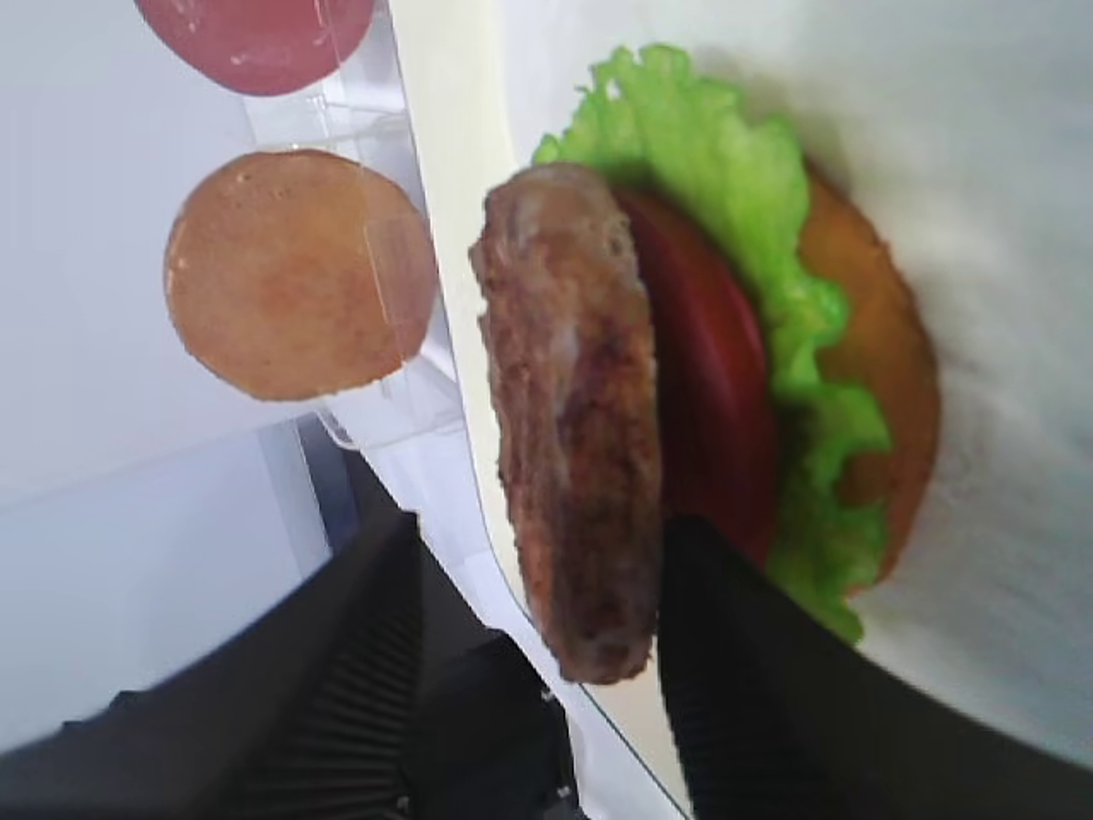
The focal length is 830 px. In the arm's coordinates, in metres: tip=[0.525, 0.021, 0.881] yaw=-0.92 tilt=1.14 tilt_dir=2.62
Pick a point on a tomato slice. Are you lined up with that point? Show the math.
Tomato slice: at (718, 402)
Where the gripper would land if lowered vertically: (553, 553)
Error right in the image ≈ -0.004 m
Error up in the image ≈ 0.017 m
Image right, in the arm's axes = (cos(yaw), sin(yaw)) = (cos(-0.92), sin(-0.92)) = (0.606, -0.796)
Image up, in the arm's axes = (-sin(yaw), cos(yaw)) = (0.796, 0.606)
Move = error right × image right + error up × image up = -0.004 × (0.606, -0.796) + 0.017 × (0.796, 0.606) = (0.011, 0.013) m
New position = tip + move = (0.525, 0.021) + (0.011, 0.013) = (0.536, 0.034) m
Distance to move = √(0.011² + 0.013²) = 0.017 m
Lined up (within 0.02 m)? 0.017 < 0.02, so yes
